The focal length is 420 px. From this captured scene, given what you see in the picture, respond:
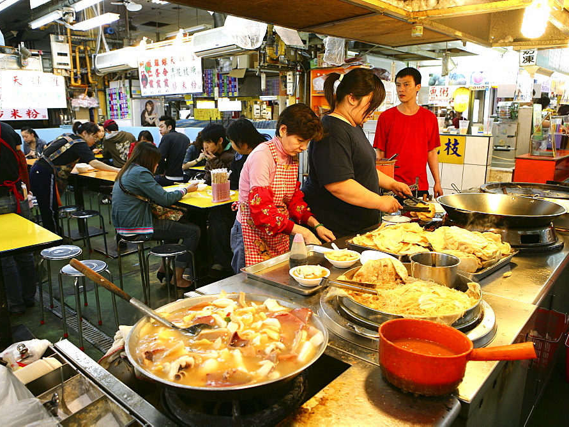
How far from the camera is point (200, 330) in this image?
129 centimetres

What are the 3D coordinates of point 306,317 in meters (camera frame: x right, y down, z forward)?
(0.07, 0.33, 1.31)

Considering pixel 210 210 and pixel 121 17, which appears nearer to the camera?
pixel 210 210

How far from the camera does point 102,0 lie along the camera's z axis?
8.06 m

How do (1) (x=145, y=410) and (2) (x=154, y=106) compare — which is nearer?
(1) (x=145, y=410)

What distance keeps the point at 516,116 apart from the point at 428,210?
544cm

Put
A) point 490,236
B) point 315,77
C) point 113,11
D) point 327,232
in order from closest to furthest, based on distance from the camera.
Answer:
point 490,236 < point 327,232 < point 315,77 < point 113,11

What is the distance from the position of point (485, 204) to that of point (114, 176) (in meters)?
5.68

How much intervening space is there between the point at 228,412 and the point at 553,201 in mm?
2727

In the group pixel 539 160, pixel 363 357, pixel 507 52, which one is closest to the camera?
pixel 363 357

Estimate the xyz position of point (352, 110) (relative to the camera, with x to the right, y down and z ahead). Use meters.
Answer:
(0.43, -0.65, 2.63)

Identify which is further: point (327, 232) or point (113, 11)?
point (113, 11)

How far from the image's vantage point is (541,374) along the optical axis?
2272 mm

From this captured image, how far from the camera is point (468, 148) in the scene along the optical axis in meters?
7.69

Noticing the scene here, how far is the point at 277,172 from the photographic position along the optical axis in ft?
8.75

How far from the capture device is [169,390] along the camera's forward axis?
1.19 metres

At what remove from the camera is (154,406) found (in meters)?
1.22

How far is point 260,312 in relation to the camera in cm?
141

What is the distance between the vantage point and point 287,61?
7516 millimetres

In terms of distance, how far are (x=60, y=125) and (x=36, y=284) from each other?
33.9ft

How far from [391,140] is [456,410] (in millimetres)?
3316

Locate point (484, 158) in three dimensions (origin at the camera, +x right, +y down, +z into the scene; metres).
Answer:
(3.60, -0.98, 7.53)

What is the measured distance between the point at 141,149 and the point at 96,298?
4.98ft
